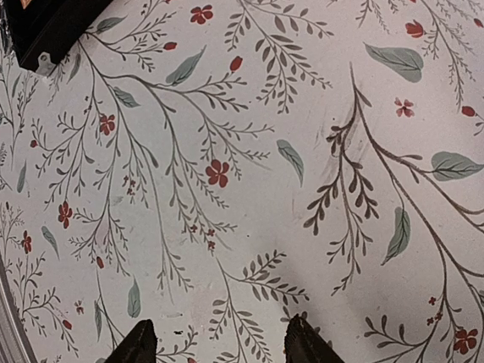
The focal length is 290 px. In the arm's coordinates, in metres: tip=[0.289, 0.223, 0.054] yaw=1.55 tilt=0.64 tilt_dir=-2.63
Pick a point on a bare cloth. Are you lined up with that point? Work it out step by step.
Bare cloth: at (217, 356)
Where the gripper would land if lowered vertically: (254, 296)
Error right in the image ≈ -0.021 m
Error up in the image ≈ -0.038 m
Image right, in the arm's axes = (cos(yaw), sin(yaw)) = (cos(1.55), sin(1.55)) = (0.021, 1.000)
Image up, in the arm's axes = (-sin(yaw), cos(yaw)) = (-1.000, 0.021)
Move = error right × image right + error up × image up = -0.021 × (0.021, 1.000) + (-0.038) × (-1.000, 0.021) = (0.038, -0.022) m
Target = tip + move = (0.289, 0.223) + (0.038, -0.022) = (0.327, 0.201) m
Length of the move = √(0.038² + (-0.022)²) = 0.044 m
Lined up (within 0.02 m)? 0.044 ≥ 0.02, so no
